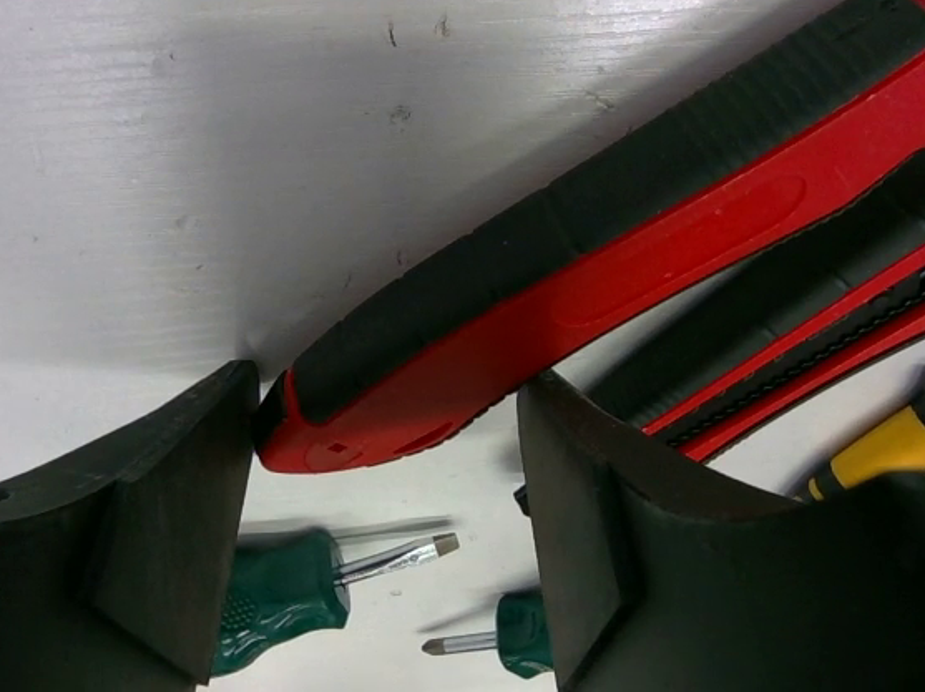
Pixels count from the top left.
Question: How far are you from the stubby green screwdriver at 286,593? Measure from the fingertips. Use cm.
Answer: 7.9 cm

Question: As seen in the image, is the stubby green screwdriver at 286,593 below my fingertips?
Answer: Yes

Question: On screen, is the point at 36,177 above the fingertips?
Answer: Yes

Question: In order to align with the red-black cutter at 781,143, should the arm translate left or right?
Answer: Right

